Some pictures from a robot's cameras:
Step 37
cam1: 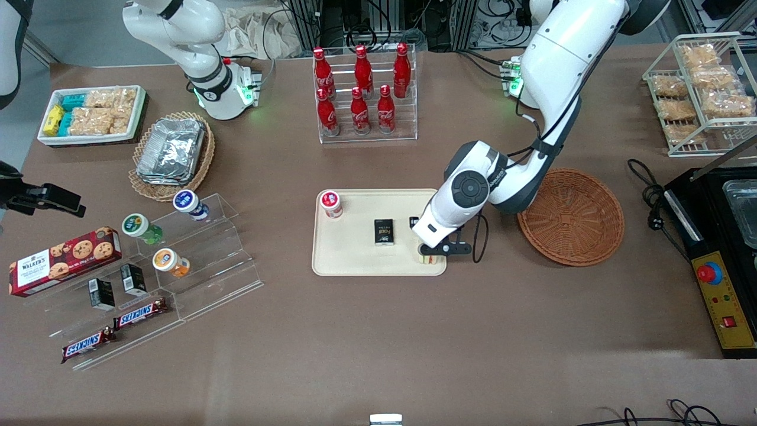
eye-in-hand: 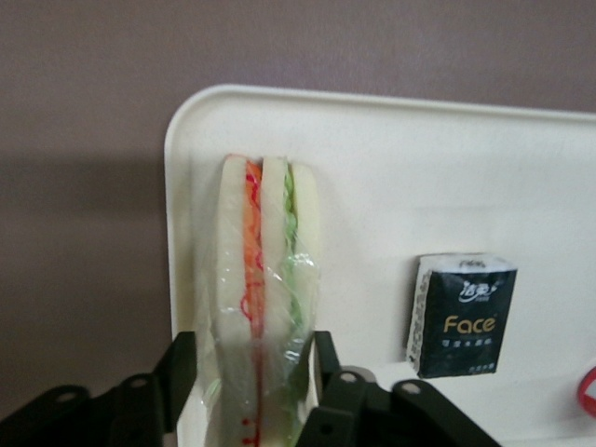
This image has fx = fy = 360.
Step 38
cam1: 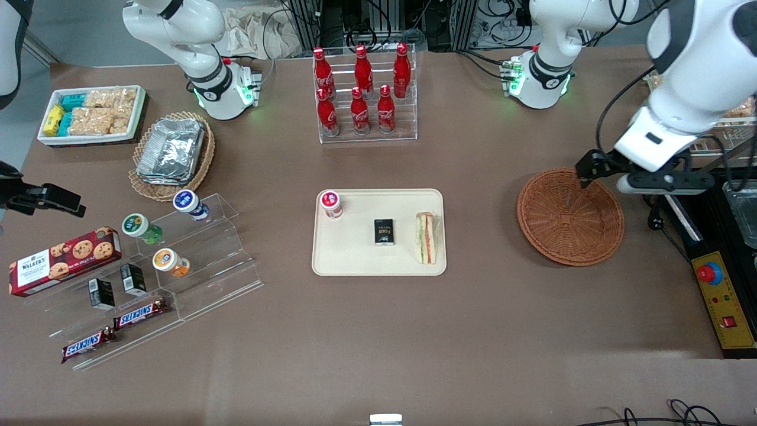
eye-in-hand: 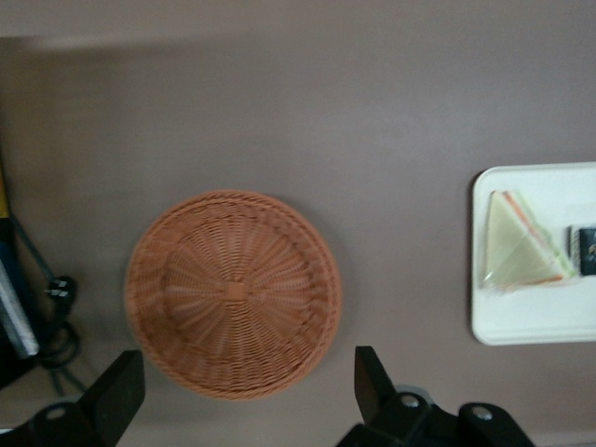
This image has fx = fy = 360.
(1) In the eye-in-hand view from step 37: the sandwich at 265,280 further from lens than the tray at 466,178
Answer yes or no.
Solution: No.
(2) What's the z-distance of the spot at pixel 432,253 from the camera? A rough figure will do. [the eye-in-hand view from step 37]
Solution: 9 inches.
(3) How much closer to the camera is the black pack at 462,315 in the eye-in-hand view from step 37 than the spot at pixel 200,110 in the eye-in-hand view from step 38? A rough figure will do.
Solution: 12 inches.
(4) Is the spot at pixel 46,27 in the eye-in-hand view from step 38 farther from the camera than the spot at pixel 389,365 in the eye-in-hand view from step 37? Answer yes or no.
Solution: Yes.
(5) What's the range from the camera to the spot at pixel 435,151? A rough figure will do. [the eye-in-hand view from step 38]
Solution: 21 inches.
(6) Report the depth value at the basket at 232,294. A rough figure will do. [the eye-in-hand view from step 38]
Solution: 21 inches.
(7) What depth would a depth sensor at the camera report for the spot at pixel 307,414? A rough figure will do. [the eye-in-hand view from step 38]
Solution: 22 inches.
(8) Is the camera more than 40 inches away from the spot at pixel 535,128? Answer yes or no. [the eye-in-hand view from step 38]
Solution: No.
